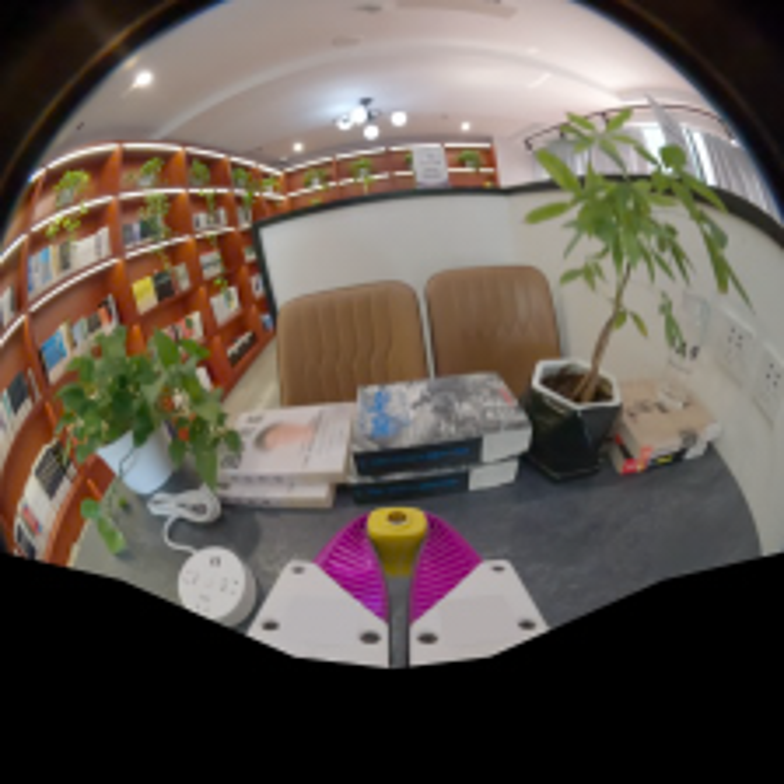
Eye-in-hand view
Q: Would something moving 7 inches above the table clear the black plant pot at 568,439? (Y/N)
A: Y
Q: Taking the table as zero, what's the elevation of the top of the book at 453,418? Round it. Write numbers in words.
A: three inches
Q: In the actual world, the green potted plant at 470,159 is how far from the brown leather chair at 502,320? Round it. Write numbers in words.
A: one hundred sixty inches
